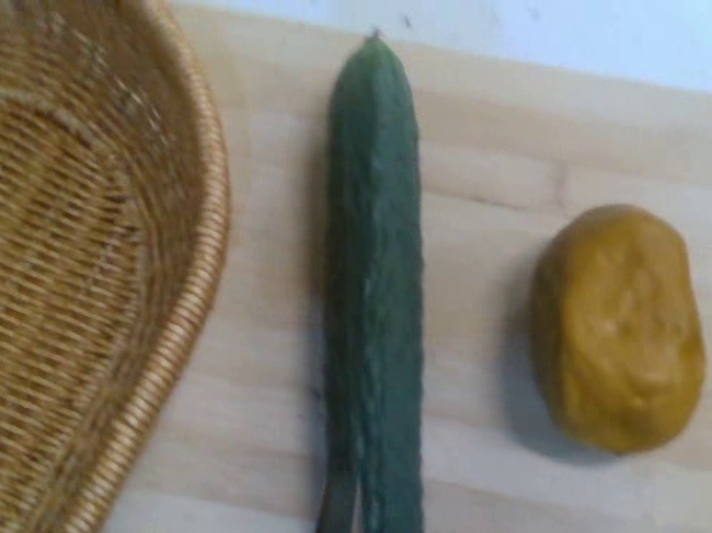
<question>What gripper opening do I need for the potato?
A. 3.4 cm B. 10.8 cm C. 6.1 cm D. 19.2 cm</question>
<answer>C.</answer>
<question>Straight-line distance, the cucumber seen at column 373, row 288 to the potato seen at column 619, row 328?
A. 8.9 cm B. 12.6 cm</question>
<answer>A.</answer>
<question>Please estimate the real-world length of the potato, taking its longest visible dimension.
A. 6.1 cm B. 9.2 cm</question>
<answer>B.</answer>
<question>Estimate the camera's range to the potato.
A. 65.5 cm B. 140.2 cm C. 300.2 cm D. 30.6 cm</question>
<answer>D.</answer>
